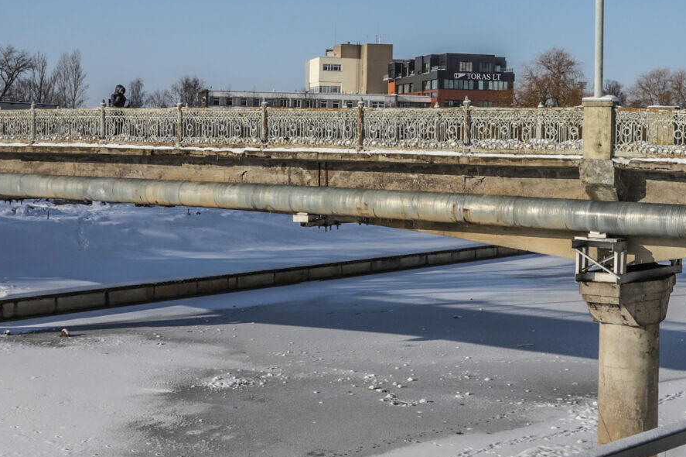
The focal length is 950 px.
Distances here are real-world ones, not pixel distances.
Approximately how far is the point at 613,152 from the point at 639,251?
6.15ft

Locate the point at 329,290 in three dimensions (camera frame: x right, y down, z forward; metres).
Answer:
(-0.50, 2.48, 39.55)

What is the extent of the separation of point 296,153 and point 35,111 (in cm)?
901

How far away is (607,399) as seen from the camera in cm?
1662

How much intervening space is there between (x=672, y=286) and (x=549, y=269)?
28891 millimetres

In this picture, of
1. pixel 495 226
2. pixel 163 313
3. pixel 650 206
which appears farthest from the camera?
pixel 163 313

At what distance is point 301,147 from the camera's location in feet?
66.1

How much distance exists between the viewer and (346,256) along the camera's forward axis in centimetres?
4615

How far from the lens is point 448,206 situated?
59.3ft

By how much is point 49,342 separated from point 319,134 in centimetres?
1303

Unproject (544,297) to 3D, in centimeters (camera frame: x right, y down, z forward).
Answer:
(785, 264, 3662)

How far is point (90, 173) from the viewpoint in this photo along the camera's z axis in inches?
1006

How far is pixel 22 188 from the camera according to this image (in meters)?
25.6

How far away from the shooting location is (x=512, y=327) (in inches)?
1207

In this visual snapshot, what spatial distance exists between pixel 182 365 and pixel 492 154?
12.1 meters

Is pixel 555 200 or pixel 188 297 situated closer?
pixel 555 200

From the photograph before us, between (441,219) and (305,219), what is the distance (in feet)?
15.5

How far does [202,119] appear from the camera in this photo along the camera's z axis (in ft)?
73.2

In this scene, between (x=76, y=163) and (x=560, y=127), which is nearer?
(x=560, y=127)

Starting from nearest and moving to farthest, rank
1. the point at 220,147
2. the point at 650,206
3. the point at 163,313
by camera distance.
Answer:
the point at 650,206 < the point at 220,147 < the point at 163,313

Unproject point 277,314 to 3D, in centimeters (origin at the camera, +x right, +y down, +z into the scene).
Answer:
(-224, 294, 3392)

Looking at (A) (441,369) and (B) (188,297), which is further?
(B) (188,297)

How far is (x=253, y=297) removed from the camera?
37.7 metres
